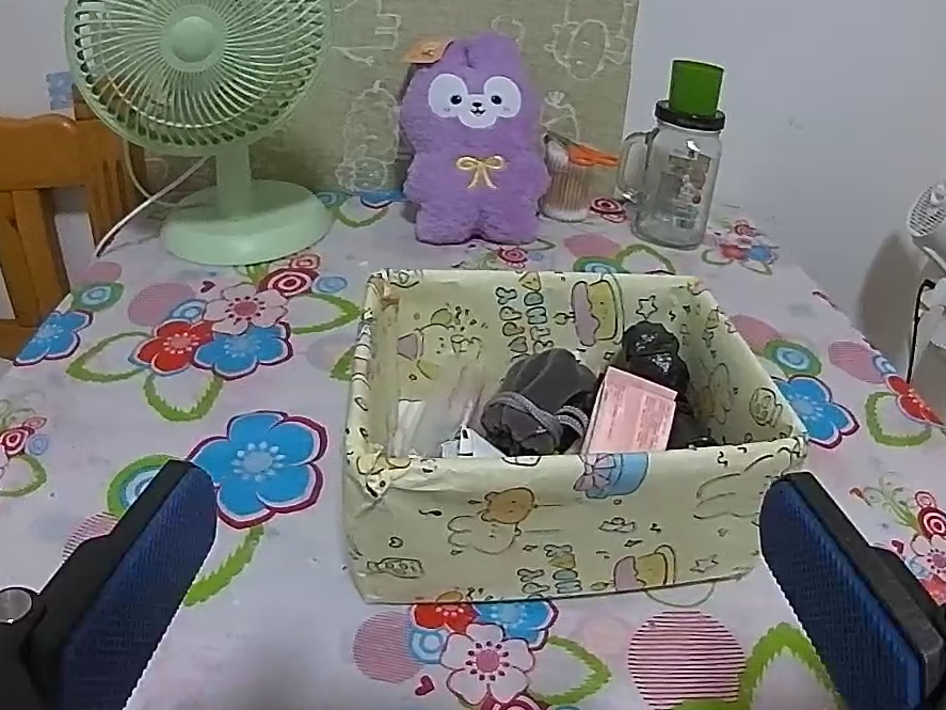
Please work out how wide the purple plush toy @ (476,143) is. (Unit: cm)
Close to 13.9 cm.

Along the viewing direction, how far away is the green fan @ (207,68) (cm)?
44.3 cm or so.

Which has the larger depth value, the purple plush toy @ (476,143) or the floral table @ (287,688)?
Probably the purple plush toy.

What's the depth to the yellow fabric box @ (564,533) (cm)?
It's roughly 25.8 cm from the lens.

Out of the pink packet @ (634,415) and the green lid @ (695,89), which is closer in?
The nearer one is the pink packet.

